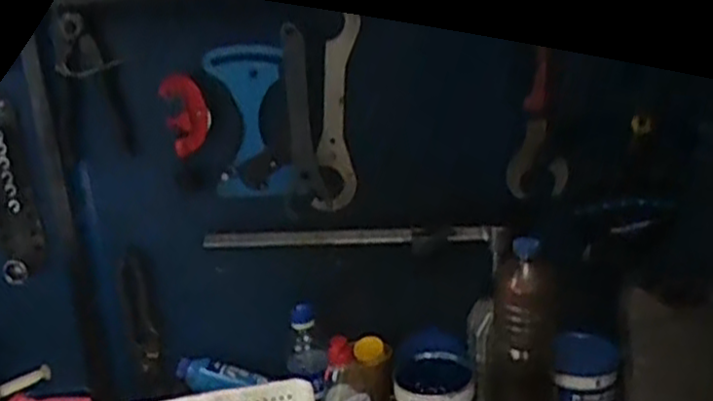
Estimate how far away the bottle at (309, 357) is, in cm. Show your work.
Opposite edges: (313, 309), (315, 397)
True size across the line of sight ≈ 12.0 cm
Apparent size = sqrt((315 - 313)^2 + (397 - 309)^2) = 88 px
Focal length ≈ 760 px
Distance = focal length * true size / apparent size = 760 * 12.0 / 88 = 103.6 cm
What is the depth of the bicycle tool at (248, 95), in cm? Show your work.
Opposite edges: (240, 44), (254, 197)
True size across the line of sight ≈ 19.6 cm
Apparent size = sqrt((254 - 240)^2 + (197 - 44)^2) = 154 px
Distance = focal length * true size / apparent size = 760 * 19.6 / 154 = 96.7 cm
